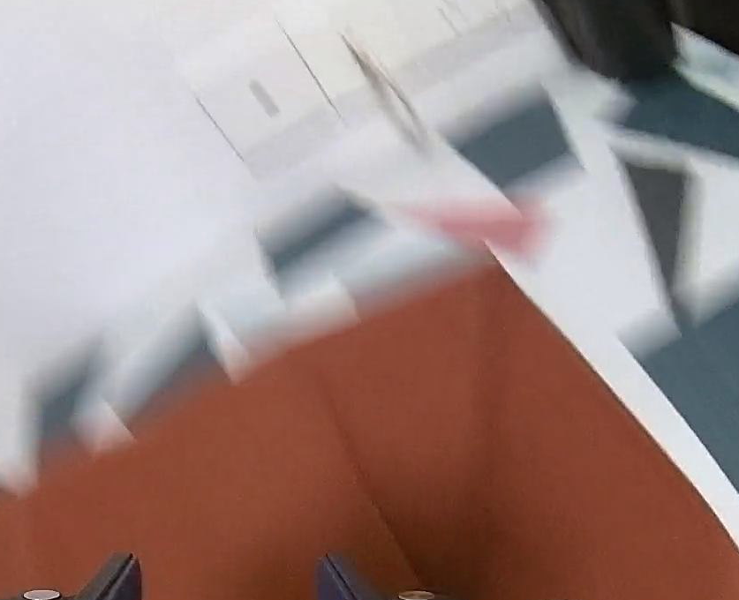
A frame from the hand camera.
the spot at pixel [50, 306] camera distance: 563 mm
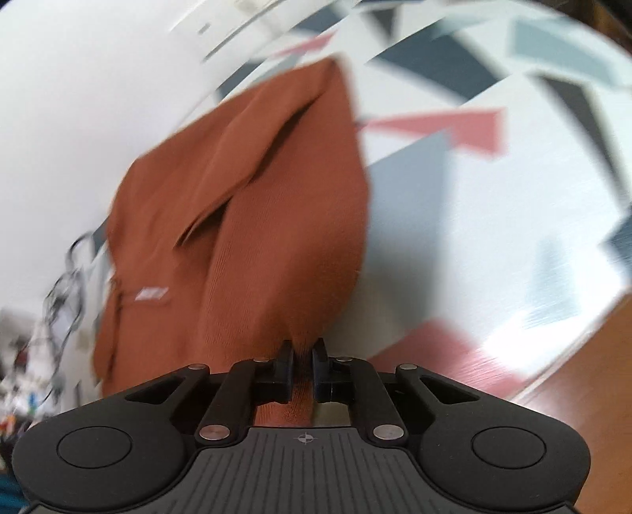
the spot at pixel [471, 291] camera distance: 159 mm
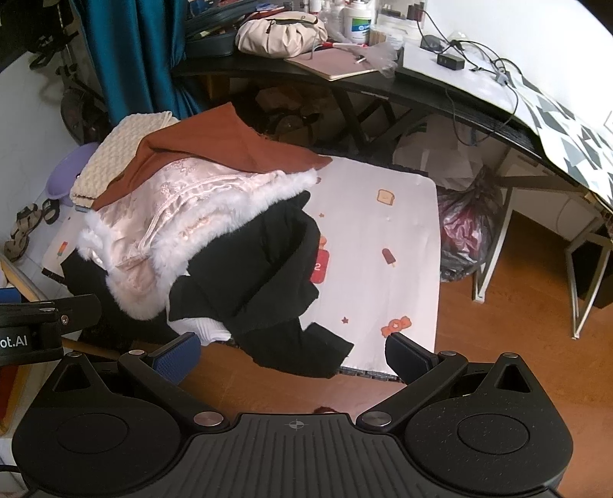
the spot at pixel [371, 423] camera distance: 55 mm
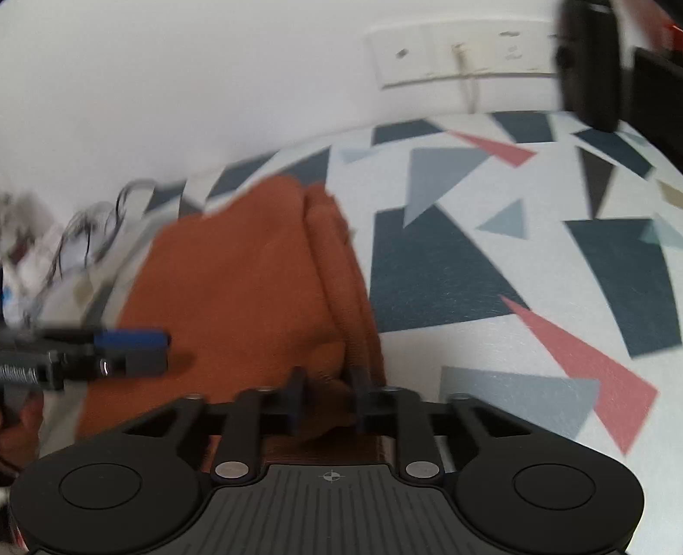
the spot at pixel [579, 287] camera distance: 201 mm
